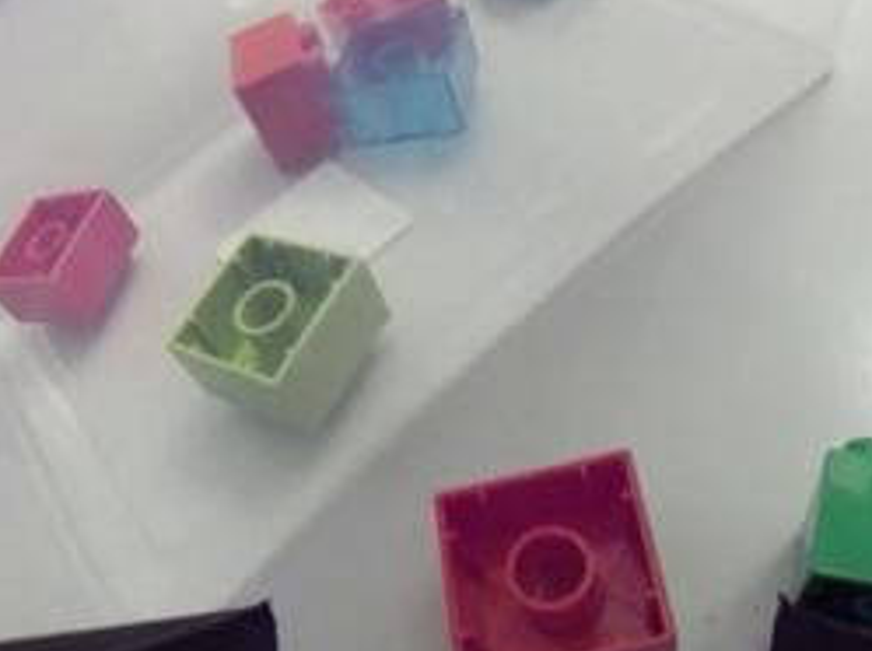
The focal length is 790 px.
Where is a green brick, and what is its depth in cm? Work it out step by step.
Pixel: (278, 334)
Endpoints: (239, 403), (322, 248)
Span in pixels = √((322 - 239)² + (403 - 248)²) = 176 px
True span ≈ 3.4 cm
Distance from the camera = focal length · true span / span in pixels = 790 · 3.4 / 176 = 15.3 cm
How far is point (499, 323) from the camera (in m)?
0.165
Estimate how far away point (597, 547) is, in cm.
12.5
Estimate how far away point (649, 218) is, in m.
0.173
